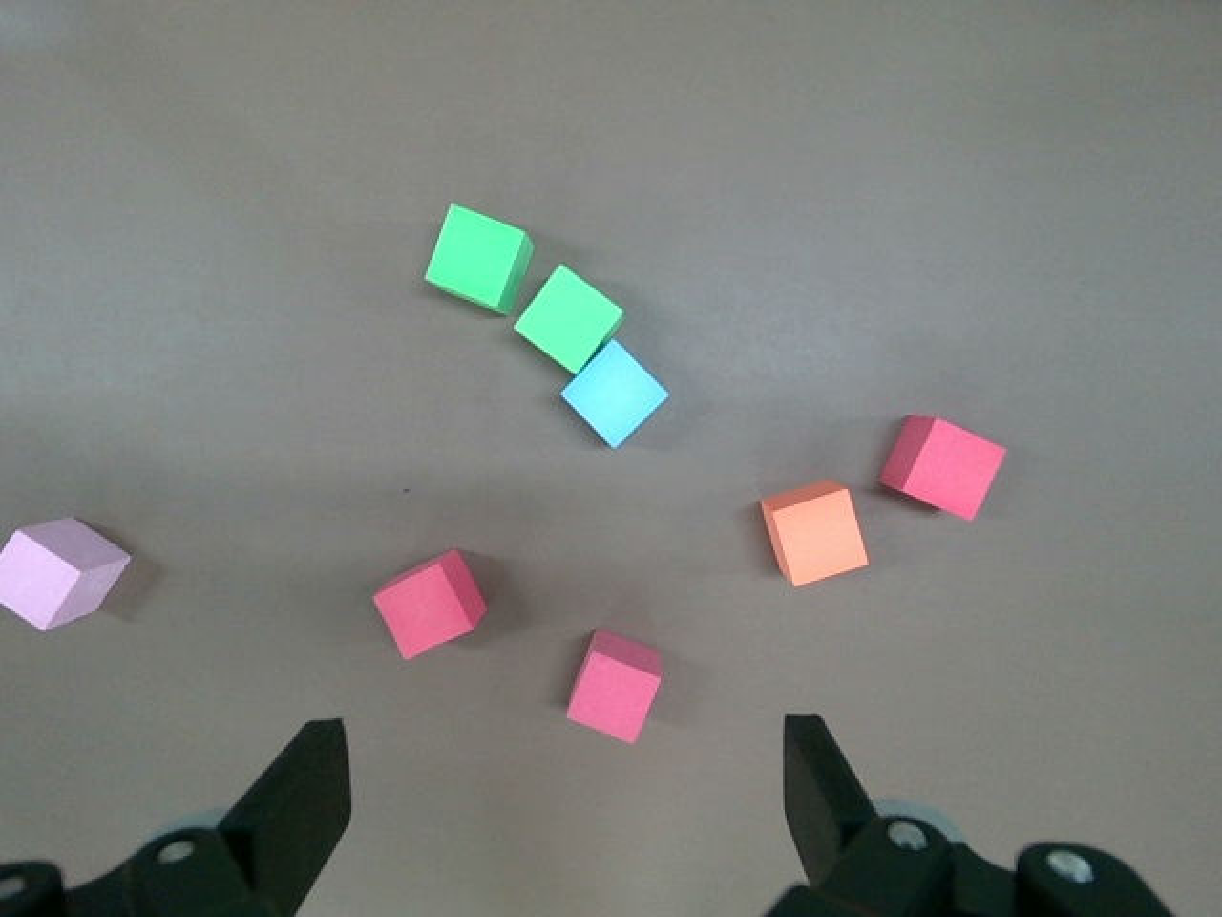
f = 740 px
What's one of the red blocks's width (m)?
0.064m
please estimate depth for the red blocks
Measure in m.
0.579m
